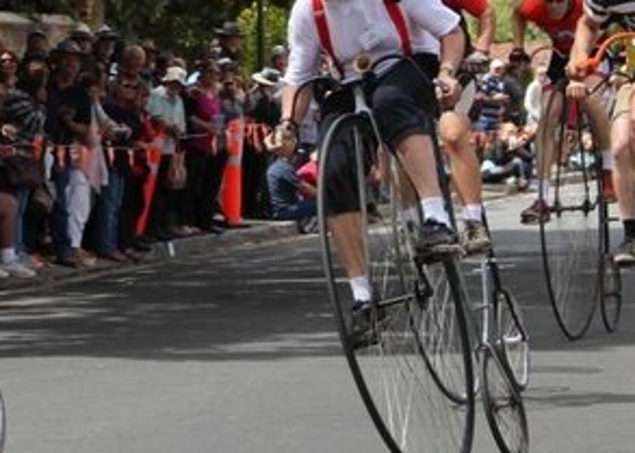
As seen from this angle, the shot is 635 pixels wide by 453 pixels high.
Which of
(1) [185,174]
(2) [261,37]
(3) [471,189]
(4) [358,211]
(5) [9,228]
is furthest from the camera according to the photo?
(2) [261,37]

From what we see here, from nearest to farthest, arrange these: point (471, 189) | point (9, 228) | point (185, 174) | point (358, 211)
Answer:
point (358, 211) < point (471, 189) < point (9, 228) < point (185, 174)

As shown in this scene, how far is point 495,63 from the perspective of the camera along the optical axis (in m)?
38.4

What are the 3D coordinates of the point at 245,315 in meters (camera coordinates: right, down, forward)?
(-0.50, 0.62, 20.22)

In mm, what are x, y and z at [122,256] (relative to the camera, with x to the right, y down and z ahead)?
(-1782, 278, 26482)

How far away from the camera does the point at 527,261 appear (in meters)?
25.3

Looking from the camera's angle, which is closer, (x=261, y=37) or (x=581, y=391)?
(x=581, y=391)

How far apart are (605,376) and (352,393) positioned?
1425 mm

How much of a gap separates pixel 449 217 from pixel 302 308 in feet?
32.4

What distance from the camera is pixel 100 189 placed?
25840mm

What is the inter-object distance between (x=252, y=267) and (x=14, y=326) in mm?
6641

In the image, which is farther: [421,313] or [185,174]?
[185,174]

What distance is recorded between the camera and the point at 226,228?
3035cm

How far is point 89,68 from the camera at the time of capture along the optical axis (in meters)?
25.4

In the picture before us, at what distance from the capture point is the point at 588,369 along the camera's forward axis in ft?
50.6

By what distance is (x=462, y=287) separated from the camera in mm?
10646

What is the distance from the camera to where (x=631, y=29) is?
1285 cm

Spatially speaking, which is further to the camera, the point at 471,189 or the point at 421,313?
the point at 471,189

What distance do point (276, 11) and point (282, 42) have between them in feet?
2.42

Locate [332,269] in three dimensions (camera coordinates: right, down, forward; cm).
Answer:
(5, 15, 1005)

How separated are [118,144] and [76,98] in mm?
1262

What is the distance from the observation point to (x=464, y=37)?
11.8 m

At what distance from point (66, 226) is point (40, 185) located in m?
1.12
